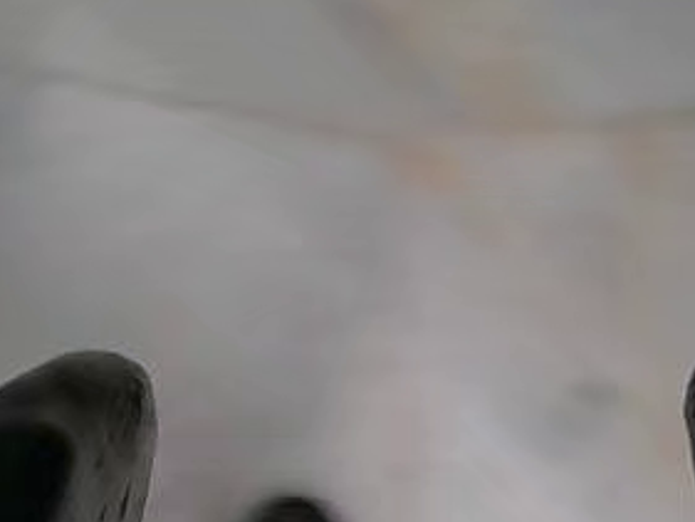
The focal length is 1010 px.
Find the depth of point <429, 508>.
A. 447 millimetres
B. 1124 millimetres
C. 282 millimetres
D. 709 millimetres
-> D. 709 millimetres
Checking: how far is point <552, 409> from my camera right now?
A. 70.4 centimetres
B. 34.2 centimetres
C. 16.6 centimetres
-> A. 70.4 centimetres
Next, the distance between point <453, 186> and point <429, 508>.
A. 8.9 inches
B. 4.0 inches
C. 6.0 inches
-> A. 8.9 inches
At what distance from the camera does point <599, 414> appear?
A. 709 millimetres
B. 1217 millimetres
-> A. 709 millimetres
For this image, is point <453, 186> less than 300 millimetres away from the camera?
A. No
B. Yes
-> A. No
